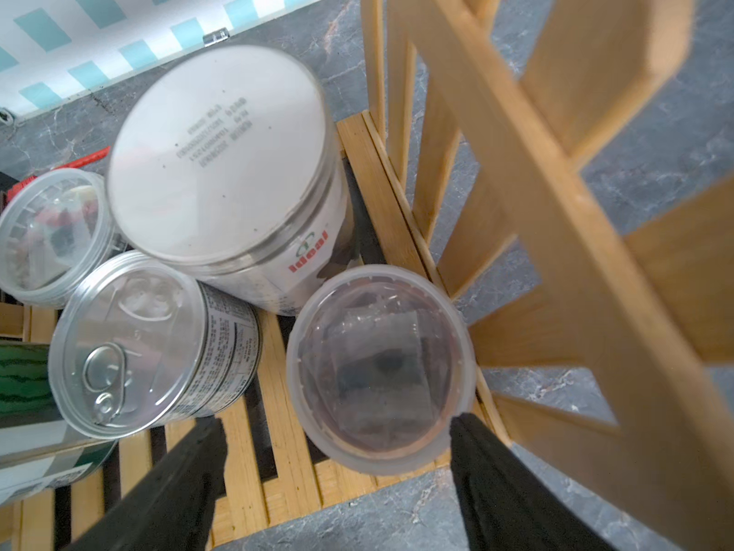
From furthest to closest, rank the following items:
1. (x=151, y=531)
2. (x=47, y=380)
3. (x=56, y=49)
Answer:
(x=56, y=49) > (x=47, y=380) > (x=151, y=531)

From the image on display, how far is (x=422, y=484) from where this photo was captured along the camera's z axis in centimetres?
18.1

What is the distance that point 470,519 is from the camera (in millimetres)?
90

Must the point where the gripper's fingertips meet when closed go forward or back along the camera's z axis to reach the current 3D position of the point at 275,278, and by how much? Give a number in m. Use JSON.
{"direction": "forward", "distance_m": 0.021}

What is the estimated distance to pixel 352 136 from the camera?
223 millimetres

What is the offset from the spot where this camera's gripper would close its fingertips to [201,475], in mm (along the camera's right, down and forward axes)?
(-35, 1, -17)

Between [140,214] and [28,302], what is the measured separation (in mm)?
99

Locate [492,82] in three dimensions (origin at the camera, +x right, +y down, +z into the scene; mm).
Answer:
(30, -44, 77)

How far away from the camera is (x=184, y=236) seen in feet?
0.316

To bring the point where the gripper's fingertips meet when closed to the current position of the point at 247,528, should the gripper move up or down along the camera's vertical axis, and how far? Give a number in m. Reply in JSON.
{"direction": "down", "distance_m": 0.077}

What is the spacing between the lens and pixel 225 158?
104 mm

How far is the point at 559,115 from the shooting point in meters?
0.070

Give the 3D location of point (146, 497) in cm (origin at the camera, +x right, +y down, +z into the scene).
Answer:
(-4.6, 4.3, 6.1)

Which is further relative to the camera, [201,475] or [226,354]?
[226,354]

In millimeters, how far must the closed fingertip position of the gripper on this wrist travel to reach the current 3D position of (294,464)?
94

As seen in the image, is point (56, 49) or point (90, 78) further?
point (90, 78)

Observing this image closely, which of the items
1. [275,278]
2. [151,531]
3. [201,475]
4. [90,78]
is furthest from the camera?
[90,78]

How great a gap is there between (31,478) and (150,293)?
4.08 inches

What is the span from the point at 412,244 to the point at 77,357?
18.1 centimetres

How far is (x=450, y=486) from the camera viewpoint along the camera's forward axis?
180mm

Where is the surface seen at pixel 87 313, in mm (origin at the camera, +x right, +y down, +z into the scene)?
(-132, 17, 133)

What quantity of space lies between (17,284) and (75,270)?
34mm

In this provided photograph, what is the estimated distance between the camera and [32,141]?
274 mm

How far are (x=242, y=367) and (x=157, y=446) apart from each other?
0.076 m

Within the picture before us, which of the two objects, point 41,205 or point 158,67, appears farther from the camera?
point 158,67

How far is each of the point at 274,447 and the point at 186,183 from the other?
13.9 centimetres

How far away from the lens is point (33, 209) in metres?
0.151
